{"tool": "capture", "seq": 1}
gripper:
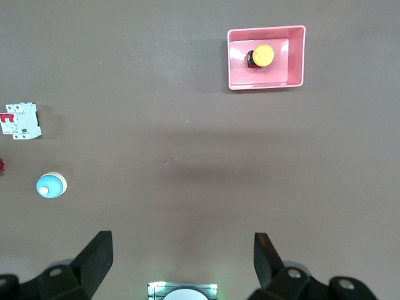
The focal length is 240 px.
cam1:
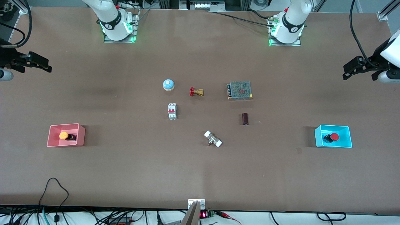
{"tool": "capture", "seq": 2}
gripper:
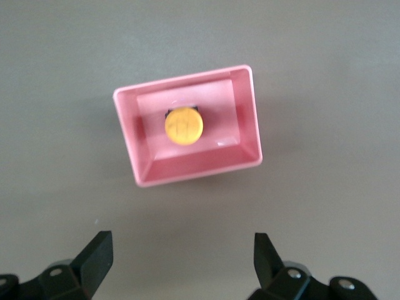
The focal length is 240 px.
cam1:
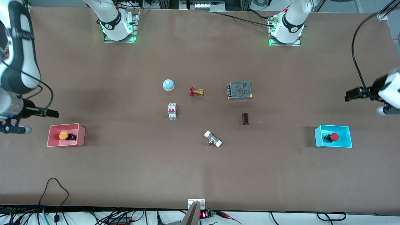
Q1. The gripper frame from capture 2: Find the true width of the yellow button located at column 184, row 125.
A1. It's about 3.9 cm across.

